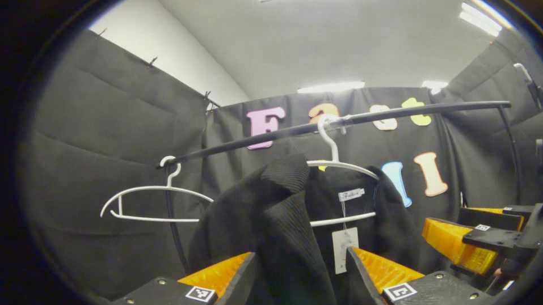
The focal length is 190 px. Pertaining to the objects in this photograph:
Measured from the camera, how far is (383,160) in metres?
1.004

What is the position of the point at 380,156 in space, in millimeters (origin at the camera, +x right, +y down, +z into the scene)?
(703, 21, 1025)

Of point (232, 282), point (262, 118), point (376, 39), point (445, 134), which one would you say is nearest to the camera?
point (232, 282)

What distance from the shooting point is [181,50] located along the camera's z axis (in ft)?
5.015

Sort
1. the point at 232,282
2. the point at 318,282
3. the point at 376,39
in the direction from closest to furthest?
the point at 232,282 < the point at 318,282 < the point at 376,39

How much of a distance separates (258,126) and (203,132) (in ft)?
1.561

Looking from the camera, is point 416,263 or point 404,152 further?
point 404,152

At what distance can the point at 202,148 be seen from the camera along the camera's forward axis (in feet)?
4.547

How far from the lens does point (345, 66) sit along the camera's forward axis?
7.826 feet

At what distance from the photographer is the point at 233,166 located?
49.88 inches

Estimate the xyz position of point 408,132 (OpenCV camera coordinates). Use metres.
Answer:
(0.955, -0.179, 1.011)

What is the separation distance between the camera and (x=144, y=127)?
2.966ft

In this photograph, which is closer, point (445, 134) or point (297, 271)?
point (297, 271)

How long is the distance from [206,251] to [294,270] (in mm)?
108

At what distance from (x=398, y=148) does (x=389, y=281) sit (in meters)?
1.223

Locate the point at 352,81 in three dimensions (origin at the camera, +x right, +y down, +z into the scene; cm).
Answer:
(136.9, -143.8, 273.4)

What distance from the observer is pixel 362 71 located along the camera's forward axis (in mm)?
2439

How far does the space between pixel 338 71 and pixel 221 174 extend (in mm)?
2535

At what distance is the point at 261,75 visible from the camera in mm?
2715

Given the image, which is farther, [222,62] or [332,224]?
[222,62]

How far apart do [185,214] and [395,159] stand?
142.3 cm

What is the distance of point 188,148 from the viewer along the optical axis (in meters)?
1.226

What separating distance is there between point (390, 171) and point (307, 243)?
105.7 centimetres
